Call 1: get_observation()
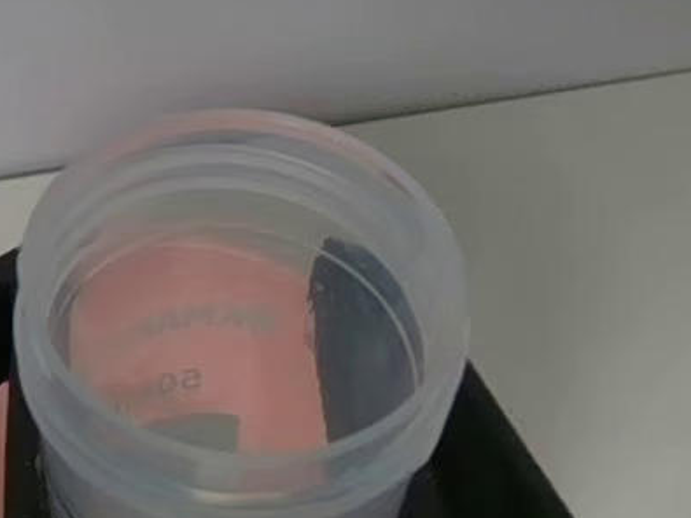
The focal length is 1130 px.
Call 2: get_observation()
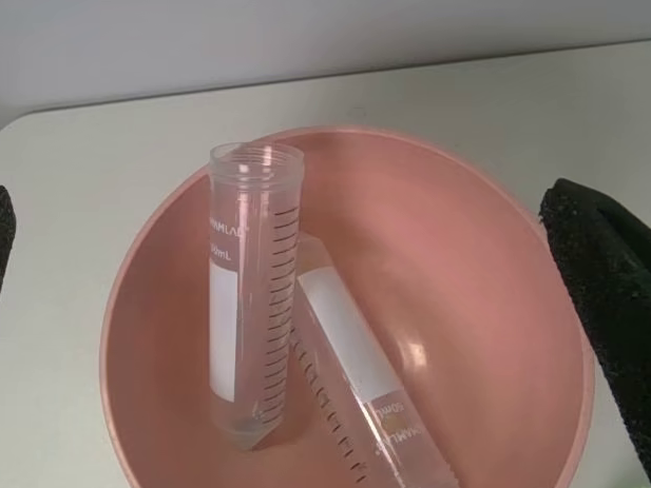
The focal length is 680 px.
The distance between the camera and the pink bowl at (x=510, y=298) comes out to 24 cm.
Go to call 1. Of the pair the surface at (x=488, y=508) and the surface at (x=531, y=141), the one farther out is the surface at (x=531, y=141).
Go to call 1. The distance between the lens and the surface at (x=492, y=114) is 36 cm.
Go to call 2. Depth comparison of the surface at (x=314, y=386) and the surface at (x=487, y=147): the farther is the surface at (x=487, y=147).
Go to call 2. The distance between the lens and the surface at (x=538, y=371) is 23 cm.
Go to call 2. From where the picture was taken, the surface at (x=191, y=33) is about 29 cm away.
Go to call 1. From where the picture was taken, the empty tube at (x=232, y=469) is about 9 cm away.
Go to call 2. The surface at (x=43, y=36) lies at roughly 27 cm from the camera.
